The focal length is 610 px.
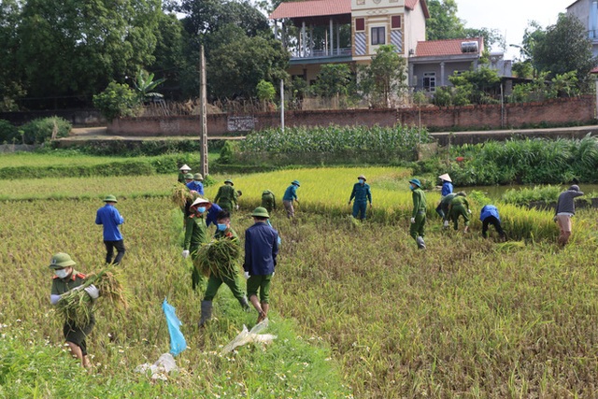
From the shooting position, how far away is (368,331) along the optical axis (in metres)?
6.65

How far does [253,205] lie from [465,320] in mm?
9200

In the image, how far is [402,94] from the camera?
3216cm

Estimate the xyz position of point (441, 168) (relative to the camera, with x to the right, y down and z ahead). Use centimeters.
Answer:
(506, -109, 2178)

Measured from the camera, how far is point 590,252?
968 cm

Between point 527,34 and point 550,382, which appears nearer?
point 550,382

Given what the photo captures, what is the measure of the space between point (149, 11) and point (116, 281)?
34.0 meters

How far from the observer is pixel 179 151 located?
30.2 m

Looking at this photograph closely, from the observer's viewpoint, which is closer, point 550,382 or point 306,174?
point 550,382

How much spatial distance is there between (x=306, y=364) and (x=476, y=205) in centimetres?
879

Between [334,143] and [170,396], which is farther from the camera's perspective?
[334,143]

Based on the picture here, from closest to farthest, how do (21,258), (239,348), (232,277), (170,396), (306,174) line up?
(170,396)
(239,348)
(232,277)
(21,258)
(306,174)

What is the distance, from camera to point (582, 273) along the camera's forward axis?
8523mm

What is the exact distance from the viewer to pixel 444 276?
8805 mm

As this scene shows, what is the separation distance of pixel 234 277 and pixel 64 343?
198cm

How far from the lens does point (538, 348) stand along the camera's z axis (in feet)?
20.4

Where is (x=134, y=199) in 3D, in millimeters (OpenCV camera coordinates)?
(-4813, 0, 17906)

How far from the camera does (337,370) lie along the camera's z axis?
5.72 m

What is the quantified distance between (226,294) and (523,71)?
30.1 meters

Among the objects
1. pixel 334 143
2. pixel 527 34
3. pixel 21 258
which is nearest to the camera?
pixel 21 258

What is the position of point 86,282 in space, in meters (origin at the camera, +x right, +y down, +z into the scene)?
(-2.09, 0.82, 6.04)

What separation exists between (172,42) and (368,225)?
3139 cm

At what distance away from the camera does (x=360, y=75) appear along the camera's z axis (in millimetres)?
36000
